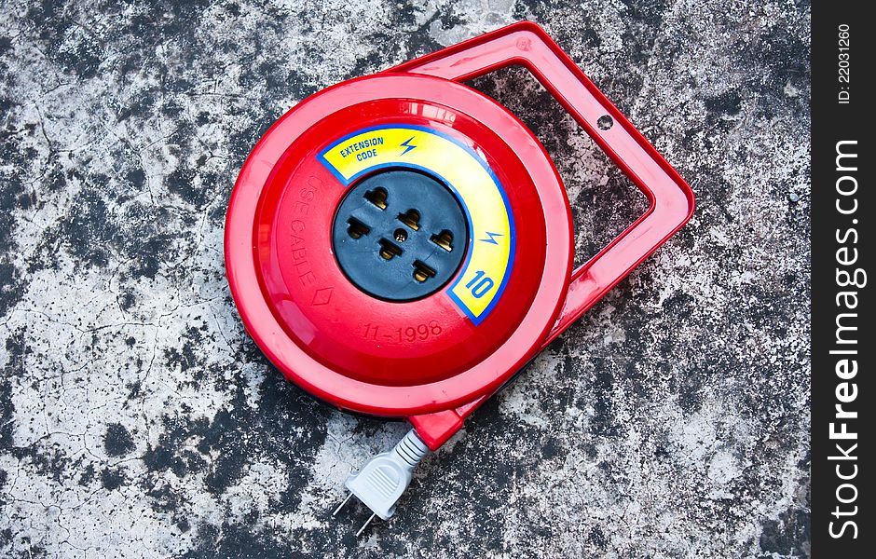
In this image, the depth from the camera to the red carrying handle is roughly 0.465 meters.
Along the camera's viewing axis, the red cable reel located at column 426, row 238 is 0.434 meters out.
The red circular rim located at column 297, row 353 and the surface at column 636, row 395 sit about 0.146 meters from each other.
